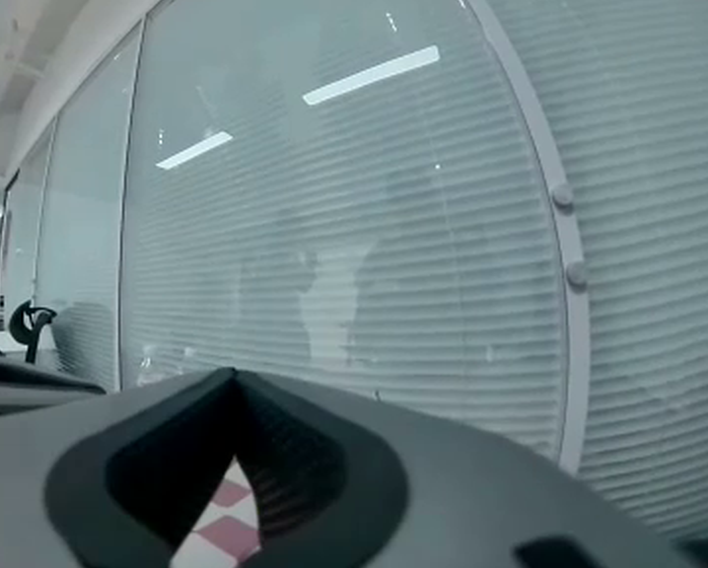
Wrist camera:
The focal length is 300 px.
| shallower of the spot at pixel (279, 105) and the spot at pixel (172, 194) | the spot at pixel (279, 105) |
| camera range to the spot at pixel (263, 257) | 59.2cm |
| sensor-to-spot at pixel (393, 0) distance | 48.3cm |
